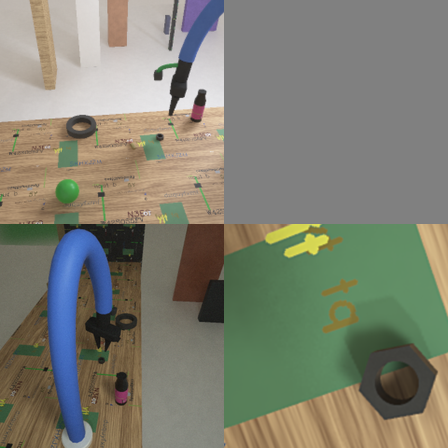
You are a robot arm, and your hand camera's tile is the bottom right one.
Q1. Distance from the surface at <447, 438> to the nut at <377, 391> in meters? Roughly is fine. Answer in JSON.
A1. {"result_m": 0.03}

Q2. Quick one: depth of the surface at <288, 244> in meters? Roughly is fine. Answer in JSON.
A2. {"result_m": 0.24}

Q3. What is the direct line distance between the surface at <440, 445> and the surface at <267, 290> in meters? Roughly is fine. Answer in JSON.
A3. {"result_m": 0.09}

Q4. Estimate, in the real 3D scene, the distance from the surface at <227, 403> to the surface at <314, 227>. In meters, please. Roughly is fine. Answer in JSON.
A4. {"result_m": 0.08}

